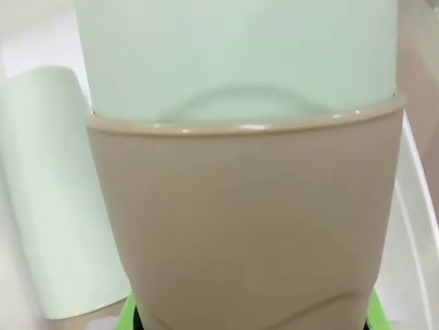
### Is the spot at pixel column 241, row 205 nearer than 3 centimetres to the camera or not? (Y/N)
N.

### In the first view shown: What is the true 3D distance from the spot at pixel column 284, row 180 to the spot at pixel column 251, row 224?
I get 1.0 centimetres.

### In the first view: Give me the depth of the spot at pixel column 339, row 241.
It's about 7.1 centimetres away.

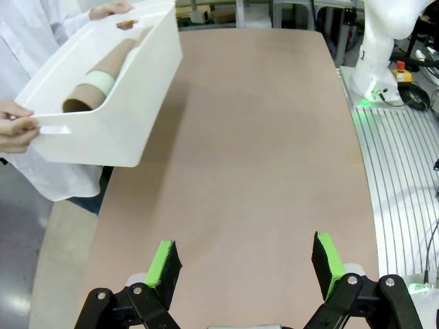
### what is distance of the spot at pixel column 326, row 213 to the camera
Approximately 46.6 centimetres.

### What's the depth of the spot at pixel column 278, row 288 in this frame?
40.2 centimetres, roughly.

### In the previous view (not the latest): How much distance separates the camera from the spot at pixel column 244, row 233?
6.6 centimetres from the camera.

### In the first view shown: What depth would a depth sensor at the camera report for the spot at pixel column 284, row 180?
The depth is 6.2 centimetres.

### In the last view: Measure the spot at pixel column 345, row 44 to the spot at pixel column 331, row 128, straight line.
Somewhere around 163.7 centimetres.

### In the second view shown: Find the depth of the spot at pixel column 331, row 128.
The camera is 57.8 centimetres from the spot at pixel column 331, row 128.

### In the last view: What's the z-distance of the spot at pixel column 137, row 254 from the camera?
Estimated at 46.2 centimetres.

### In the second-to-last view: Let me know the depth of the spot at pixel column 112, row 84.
Around 6.8 centimetres.

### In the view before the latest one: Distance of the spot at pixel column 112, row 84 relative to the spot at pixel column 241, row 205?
Just about 3.2 centimetres.

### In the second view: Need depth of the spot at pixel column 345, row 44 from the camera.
Around 169.8 centimetres.

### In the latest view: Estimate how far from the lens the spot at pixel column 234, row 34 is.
Roughly 86.9 centimetres.

